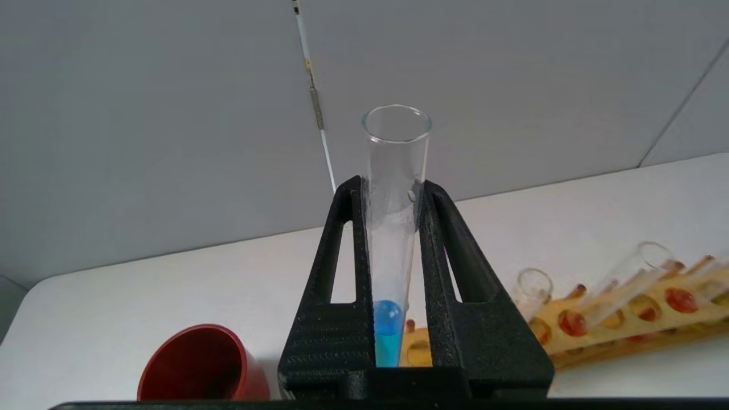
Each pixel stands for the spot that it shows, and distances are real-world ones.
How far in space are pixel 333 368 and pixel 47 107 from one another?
351 millimetres

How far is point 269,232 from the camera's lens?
1.534 feet

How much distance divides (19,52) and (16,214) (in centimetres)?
19.8

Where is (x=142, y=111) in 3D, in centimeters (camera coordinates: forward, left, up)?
(31.0, 18.6, 7.7)

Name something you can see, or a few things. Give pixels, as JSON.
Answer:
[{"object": "tube", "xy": [393, 165]}]

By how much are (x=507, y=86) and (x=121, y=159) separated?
0.374 meters

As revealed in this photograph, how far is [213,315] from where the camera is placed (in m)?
0.410

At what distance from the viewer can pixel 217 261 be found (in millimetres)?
456

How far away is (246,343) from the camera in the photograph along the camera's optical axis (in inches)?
15.17

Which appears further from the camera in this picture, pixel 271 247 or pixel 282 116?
pixel 271 247

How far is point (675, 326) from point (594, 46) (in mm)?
247

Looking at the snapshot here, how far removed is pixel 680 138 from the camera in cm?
46.0

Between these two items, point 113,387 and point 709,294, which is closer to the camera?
point 709,294

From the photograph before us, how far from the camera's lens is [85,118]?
306 mm

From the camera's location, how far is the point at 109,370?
37.9 centimetres

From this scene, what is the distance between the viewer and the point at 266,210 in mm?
435

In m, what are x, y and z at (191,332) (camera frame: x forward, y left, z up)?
(0.304, 0.141, -0.109)
